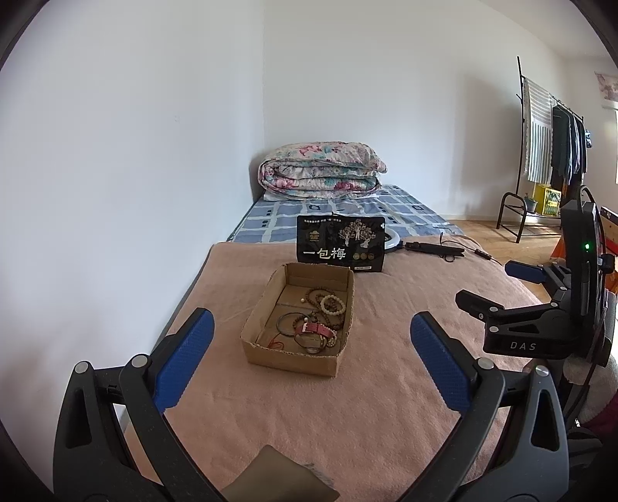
The range from the camera to the surface at column 396, row 439 is 9.1 in.
Of the surface at column 404, row 172 and the surface at column 236, row 186, the one nearer the lens is the surface at column 236, row 186.
Along the camera's viewing axis, the surface at column 420, row 233 is 35.8 in out.
Measured from the camera, the surface at column 437, row 181 sits behind the surface at column 413, row 69 by 15.9 in.
